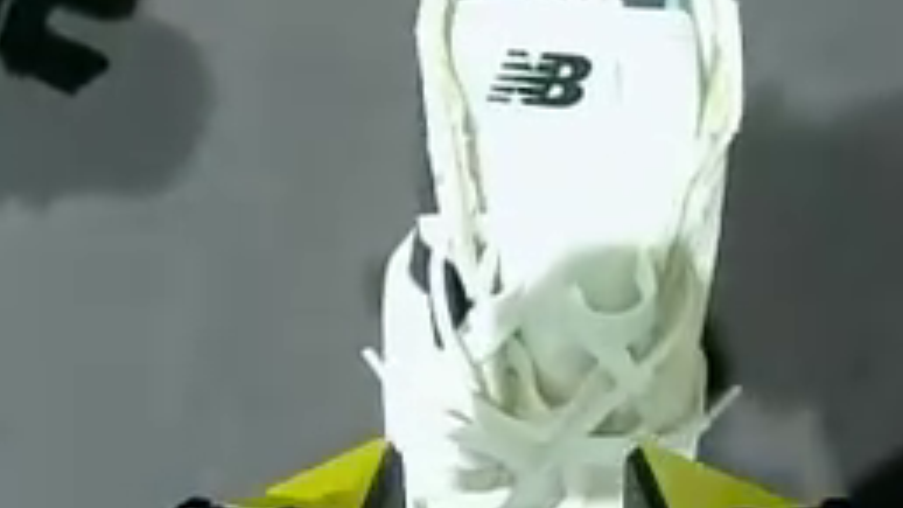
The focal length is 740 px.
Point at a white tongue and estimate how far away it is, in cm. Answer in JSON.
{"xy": [579, 85], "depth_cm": 17.7}
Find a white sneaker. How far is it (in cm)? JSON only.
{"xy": [579, 15], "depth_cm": 17.7}
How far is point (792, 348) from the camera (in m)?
0.262
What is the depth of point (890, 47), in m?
0.268
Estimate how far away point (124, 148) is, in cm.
27.6
